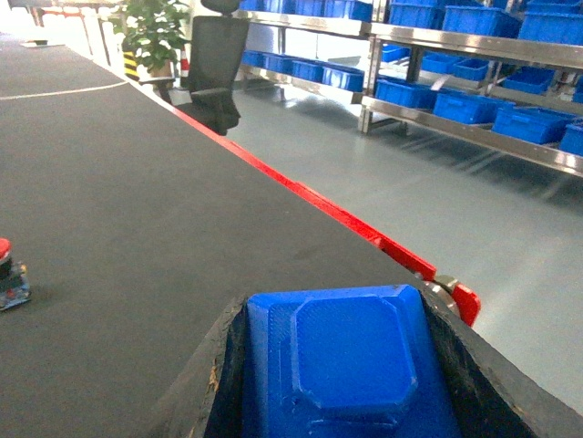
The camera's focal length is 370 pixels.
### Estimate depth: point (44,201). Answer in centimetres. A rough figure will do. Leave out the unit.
63

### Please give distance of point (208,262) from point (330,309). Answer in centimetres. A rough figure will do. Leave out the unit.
45

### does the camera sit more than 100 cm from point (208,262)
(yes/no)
No.

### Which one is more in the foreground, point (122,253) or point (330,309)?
point (330,309)

